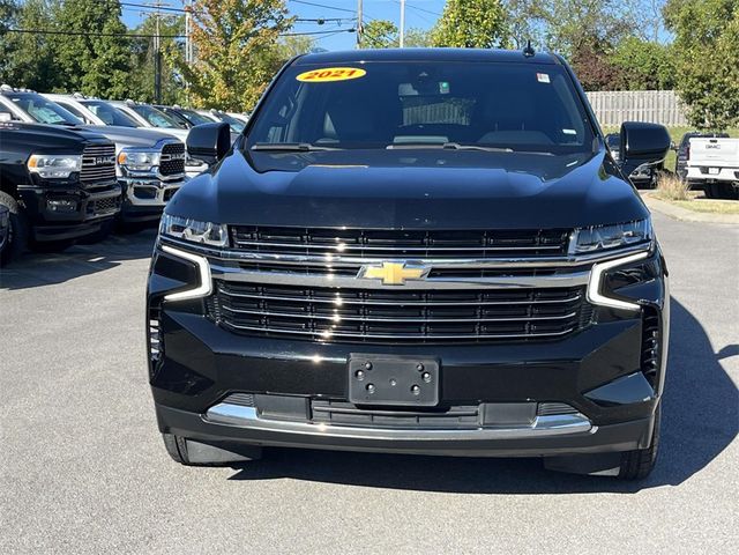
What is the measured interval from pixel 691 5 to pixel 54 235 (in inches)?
1166

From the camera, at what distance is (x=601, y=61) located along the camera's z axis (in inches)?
2141

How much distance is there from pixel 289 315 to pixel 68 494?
1306 mm

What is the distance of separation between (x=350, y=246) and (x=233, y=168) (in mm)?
988

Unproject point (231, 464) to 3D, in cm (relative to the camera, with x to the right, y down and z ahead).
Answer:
(-63, 85, 426)

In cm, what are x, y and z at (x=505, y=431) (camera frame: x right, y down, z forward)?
(50, 57, 343)

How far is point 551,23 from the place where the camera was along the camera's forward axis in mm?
61438

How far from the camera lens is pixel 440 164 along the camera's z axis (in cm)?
409

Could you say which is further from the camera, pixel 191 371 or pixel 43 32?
pixel 43 32

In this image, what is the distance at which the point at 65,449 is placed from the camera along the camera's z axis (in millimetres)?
4488

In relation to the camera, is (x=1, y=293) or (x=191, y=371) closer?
(x=191, y=371)

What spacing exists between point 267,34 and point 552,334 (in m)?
31.2

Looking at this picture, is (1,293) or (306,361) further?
(1,293)

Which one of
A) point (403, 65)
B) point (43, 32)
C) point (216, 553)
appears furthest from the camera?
point (43, 32)

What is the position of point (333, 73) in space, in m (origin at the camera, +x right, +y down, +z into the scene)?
(-0.21, -1.17, 5.35)

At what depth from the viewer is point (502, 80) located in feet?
16.9

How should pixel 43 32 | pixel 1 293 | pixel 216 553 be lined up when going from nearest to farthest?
pixel 216 553
pixel 1 293
pixel 43 32

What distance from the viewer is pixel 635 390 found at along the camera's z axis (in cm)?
350

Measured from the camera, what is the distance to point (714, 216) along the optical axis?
52.4ft

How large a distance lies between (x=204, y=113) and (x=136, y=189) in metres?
9.67

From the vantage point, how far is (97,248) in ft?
40.3

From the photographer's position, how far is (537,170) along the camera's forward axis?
13.1 ft

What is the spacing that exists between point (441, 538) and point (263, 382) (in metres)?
0.91
